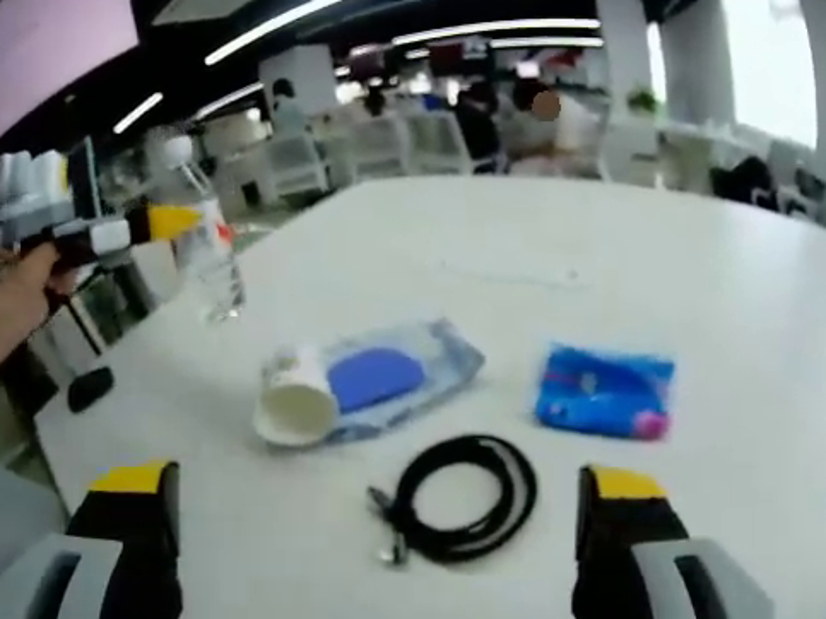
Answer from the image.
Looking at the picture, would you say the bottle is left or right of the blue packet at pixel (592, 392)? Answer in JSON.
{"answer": "left"}

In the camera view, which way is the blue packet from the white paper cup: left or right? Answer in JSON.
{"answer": "right"}

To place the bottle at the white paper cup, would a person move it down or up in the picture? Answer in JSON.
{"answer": "down"}

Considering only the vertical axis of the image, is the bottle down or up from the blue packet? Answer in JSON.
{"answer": "up"}

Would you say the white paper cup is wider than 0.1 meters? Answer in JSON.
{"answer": false}

